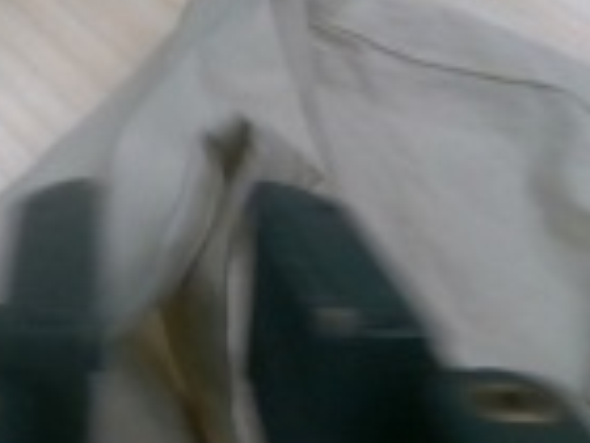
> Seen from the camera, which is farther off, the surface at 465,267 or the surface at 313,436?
the surface at 465,267
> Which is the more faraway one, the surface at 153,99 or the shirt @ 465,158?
the shirt @ 465,158
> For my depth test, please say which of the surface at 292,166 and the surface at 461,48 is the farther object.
the surface at 461,48
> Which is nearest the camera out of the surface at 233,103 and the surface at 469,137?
the surface at 233,103
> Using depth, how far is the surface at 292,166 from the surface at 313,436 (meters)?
0.093 m
